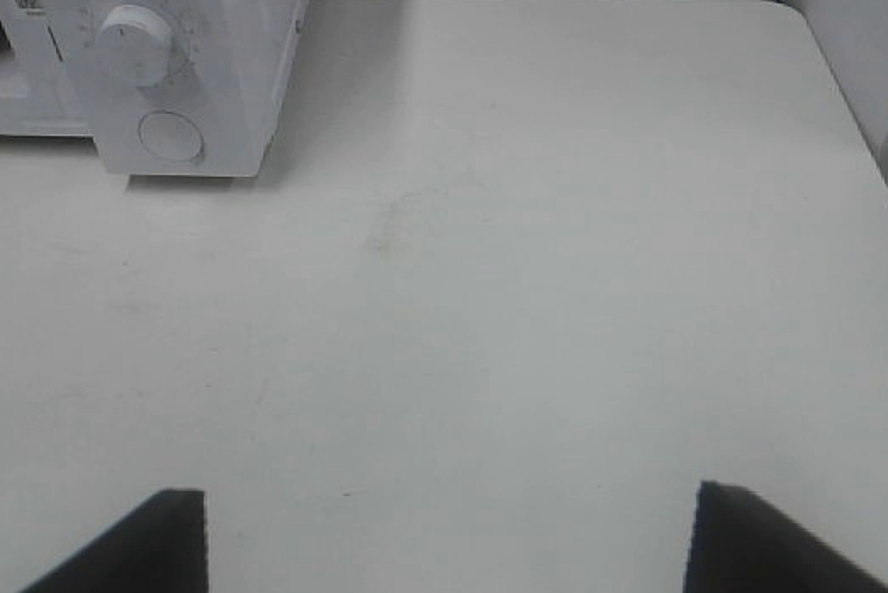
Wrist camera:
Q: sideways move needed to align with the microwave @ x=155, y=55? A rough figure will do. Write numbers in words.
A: left one hundred forty-one millimetres
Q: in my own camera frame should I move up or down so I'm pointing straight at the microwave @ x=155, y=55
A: up
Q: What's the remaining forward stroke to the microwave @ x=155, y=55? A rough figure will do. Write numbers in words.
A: three hundred fifty-seven millimetres
